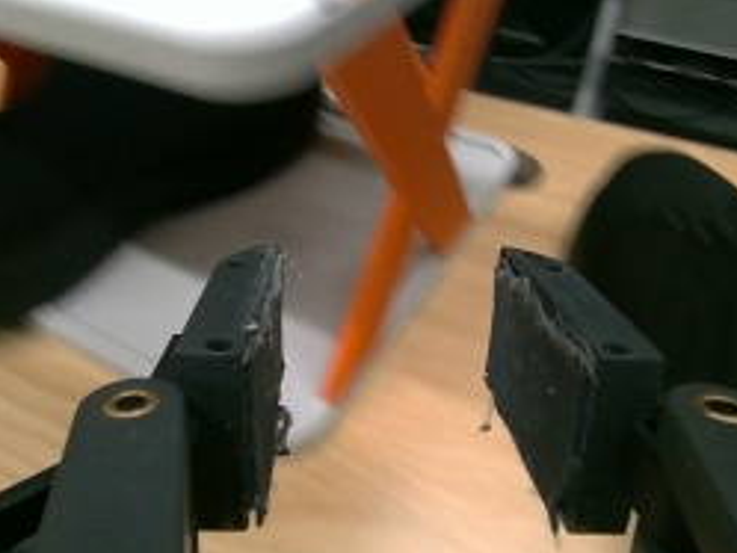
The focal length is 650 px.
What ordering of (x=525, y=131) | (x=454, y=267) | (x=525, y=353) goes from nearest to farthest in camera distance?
1. (x=525, y=353)
2. (x=454, y=267)
3. (x=525, y=131)

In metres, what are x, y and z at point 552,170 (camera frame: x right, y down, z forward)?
(0.116, -0.067, 0.413)

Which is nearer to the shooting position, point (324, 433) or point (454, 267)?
point (324, 433)

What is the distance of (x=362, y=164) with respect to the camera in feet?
1.31

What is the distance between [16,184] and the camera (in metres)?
0.27

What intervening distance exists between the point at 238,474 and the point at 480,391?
0.22 metres

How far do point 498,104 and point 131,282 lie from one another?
29.2 cm

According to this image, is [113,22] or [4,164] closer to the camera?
[113,22]

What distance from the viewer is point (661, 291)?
24.7 cm

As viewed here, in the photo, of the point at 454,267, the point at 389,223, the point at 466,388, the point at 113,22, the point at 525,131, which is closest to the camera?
the point at 113,22

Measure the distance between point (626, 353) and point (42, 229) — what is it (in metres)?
0.28

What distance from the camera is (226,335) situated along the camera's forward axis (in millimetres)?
79

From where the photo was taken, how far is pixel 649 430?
2.97 inches

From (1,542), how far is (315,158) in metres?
0.35

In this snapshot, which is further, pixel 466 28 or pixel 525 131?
pixel 525 131

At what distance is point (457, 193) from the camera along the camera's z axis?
307mm

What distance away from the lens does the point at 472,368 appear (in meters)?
0.29

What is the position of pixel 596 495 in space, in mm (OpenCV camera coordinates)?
(28, 27, 81)

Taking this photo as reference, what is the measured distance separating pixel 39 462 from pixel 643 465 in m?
0.25

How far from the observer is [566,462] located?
8.2cm

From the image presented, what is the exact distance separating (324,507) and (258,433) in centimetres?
17.6

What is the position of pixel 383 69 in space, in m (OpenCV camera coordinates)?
(0.005, -0.067, 0.208)

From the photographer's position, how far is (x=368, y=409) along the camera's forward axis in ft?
0.91
